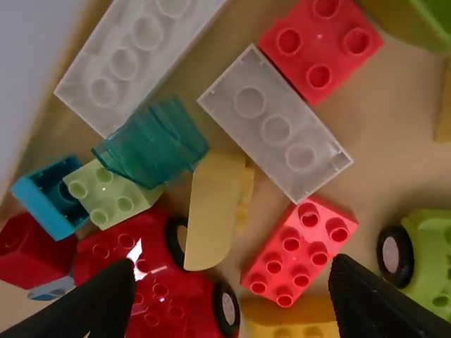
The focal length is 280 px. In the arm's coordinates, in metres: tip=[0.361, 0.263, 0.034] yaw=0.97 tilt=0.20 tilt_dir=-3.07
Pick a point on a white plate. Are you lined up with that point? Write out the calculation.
White plate: at (275, 127)
Going straight down, the gripper lands at: (239, 235)
Offset right in the image ≈ 0.013 m
Offset up in the image ≈ 0.044 m
Image right, in the arm's axes = (cos(yaw), sin(yaw)) = (cos(0.97), sin(0.97)) = (0.565, 0.825)
Image up, in the arm's axes = (-sin(yaw), cos(yaw)) = (-0.825, 0.565)
Move = offset right × image right + offset up × image up = 0.013 × (0.565, 0.825) + 0.044 × (-0.825, 0.565) = (-0.029, 0.036) m
New position = tip + move = (0.361, 0.263) + (-0.029, 0.036) = (0.332, 0.299) m
Distance to move = √((-0.029)² + 0.036²) = 0.046 m
Lined up (within 0.02 m)? 0.046 ≥ 0.02, so no
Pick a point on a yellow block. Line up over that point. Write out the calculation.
Yellow block: at (292, 318)
Going straight down, the gripper lands at: (239, 235)
Offset right in the image ≈ 0.027 m
Offset up in the image ≈ -0.060 m
Image right, in the arm's axes = (cos(yaw), sin(yaw)) = (cos(0.97), sin(0.97)) = (0.565, 0.825)
Image up, in the arm's axes = (-sin(yaw), cos(yaw)) = (-0.825, 0.565)
Move = offset right × image right + offset up × image up = 0.027 × (0.565, 0.825) + (-0.060) × (-0.825, 0.565) = (0.065, -0.012) m
New position = tip + move = (0.361, 0.263) + (0.065, -0.012) = (0.426, 0.251) m
Distance to move = √(0.065² + (-0.012)²) = 0.066 m
Already lined up (within 0.02 m)? 0.066 ≥ 0.02, so no
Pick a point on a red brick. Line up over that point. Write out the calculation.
Red brick: at (299, 250)
Going straight down, the gripper lands at: (239, 235)
Offset right in the image ≈ 0.028 m
Offset up in the image ≈ -0.018 m
Image right, in the arm's axes = (cos(yaw), sin(yaw)) = (cos(0.97), sin(0.97)) = (0.565, 0.825)
Image up, in the arm's axes = (-sin(yaw), cos(yaw)) = (-0.825, 0.565)
Move = offset right × image right + offset up × image up = 0.028 × (0.565, 0.825) + (-0.018) × (-0.825, 0.565) = (0.031, 0.013) m
New position = tip + move = (0.361, 0.263) + (0.031, 0.013) = (0.392, 0.276) m
Distance to move = √(0.031² + 0.013²) = 0.034 m
Already lined up (within 0.02 m)? 0.034 ≥ 0.02, so no
